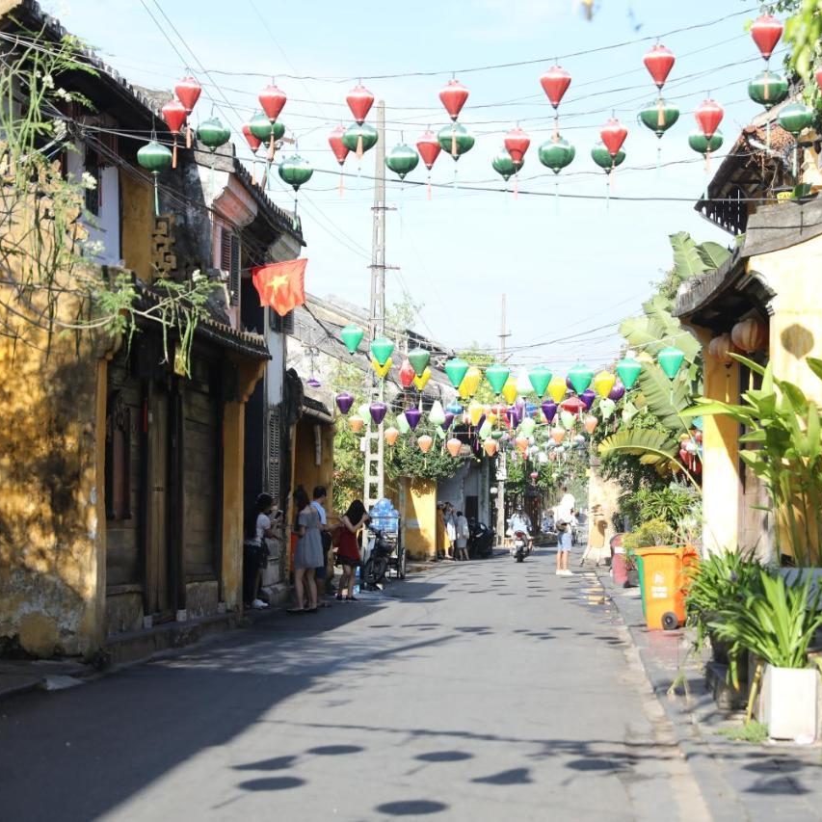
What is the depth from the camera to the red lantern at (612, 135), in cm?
1418.8
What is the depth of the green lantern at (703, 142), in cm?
1446.1
